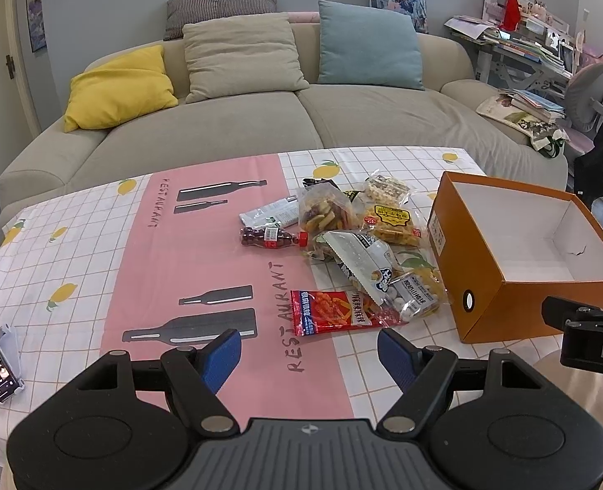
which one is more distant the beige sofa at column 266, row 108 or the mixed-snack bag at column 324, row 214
beige sofa
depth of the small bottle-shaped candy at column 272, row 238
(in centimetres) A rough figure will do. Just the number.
44
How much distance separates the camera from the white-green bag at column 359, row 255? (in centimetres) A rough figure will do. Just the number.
36
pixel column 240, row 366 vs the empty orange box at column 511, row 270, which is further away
empty orange box at column 511, row 270
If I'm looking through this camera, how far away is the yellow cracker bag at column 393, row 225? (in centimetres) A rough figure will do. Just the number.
45
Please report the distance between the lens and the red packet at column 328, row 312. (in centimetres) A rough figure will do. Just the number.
36
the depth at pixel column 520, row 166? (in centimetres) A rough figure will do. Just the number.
85
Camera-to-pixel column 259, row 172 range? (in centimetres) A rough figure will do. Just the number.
63
